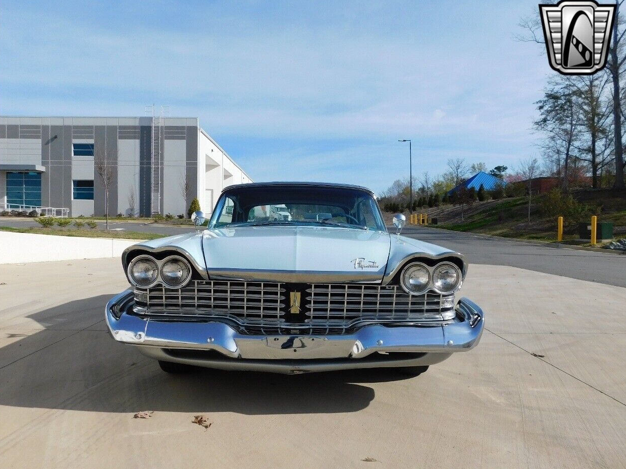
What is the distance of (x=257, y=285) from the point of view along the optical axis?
2655 mm

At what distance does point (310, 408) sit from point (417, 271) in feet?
3.32

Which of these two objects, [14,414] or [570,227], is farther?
[570,227]

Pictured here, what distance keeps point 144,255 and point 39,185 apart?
44.3 m

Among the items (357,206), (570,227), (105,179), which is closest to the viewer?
(357,206)

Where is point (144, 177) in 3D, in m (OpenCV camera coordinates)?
(-14.07, -4.73, 40.18)

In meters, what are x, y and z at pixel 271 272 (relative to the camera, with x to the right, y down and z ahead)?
(-0.22, 0.20, 2.55)

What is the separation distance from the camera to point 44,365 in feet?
11.6

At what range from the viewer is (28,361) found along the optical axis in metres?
3.61

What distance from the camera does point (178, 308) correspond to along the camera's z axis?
267cm

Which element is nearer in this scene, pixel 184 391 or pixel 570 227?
pixel 184 391

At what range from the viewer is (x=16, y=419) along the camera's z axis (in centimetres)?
262

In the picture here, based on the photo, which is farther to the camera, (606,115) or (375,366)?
(606,115)

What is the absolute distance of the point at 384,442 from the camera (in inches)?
95.9

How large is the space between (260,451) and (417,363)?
0.97 metres

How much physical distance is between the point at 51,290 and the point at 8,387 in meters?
4.03

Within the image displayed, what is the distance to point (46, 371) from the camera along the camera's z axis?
3.42 m

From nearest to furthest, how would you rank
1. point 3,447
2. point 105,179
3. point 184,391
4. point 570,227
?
point 3,447, point 184,391, point 570,227, point 105,179

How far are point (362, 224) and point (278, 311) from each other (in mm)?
1681

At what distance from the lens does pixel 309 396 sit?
3.00 m

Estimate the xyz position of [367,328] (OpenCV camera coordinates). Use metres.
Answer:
(0.29, 0.50, 2.57)

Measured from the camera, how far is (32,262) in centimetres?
1025

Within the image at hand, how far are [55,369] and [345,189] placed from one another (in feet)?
8.85
